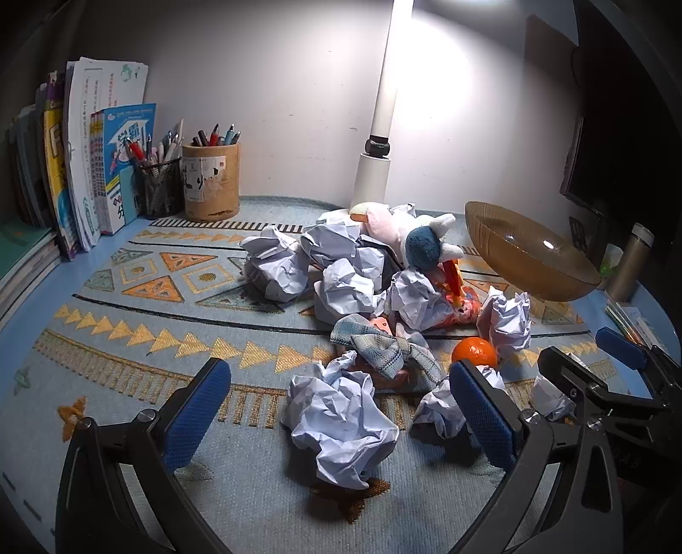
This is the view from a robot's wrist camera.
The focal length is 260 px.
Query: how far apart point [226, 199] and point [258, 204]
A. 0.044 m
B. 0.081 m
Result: B
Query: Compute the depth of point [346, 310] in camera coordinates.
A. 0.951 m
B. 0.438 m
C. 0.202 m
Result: C
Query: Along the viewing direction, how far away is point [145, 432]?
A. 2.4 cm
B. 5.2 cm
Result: B
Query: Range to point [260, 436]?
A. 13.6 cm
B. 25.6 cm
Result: A
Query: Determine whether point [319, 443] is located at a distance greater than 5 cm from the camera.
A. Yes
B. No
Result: A
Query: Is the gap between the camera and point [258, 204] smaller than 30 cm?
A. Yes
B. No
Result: B
